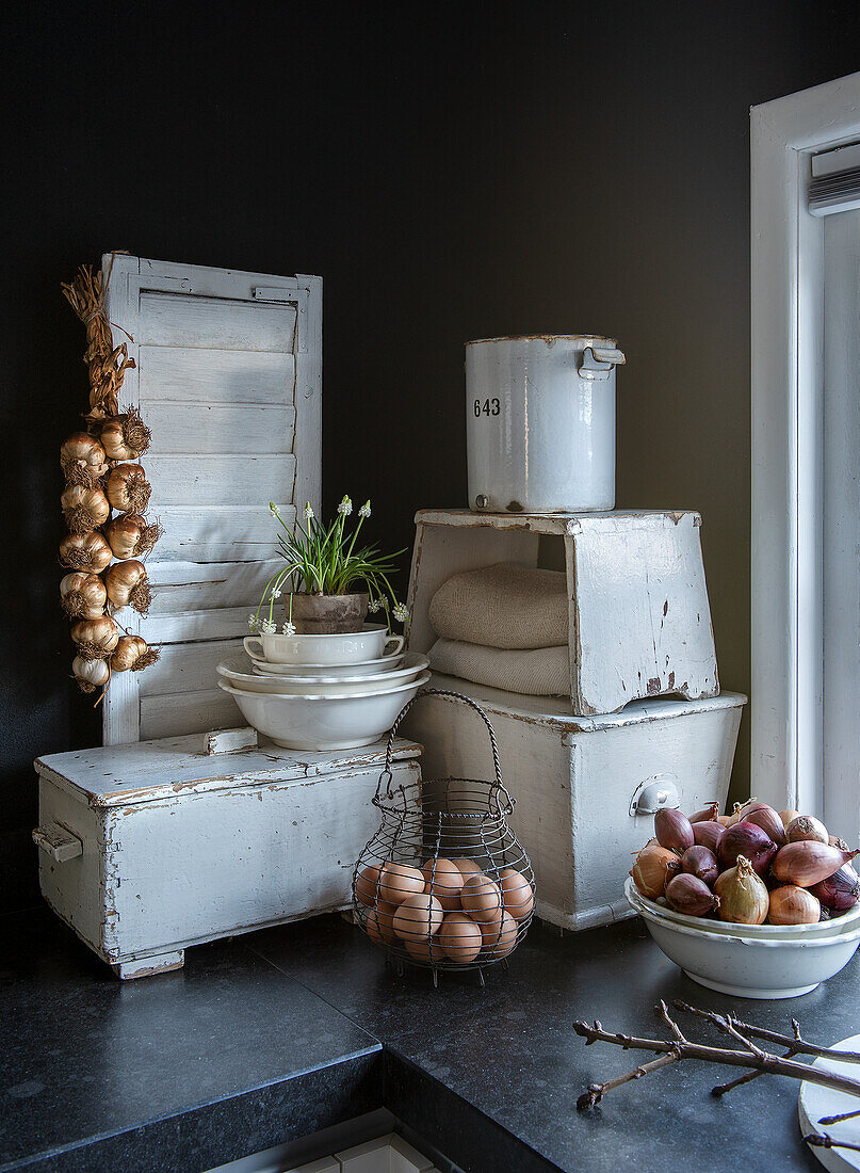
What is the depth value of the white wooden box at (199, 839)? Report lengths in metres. 1.815 m
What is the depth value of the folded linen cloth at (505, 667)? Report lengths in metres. 1.991 m
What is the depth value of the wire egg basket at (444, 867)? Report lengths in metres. 1.780 m
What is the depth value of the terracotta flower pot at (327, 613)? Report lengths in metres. 1.979 m
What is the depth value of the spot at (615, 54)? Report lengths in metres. 2.148 m
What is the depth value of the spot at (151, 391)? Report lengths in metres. 1.998 m
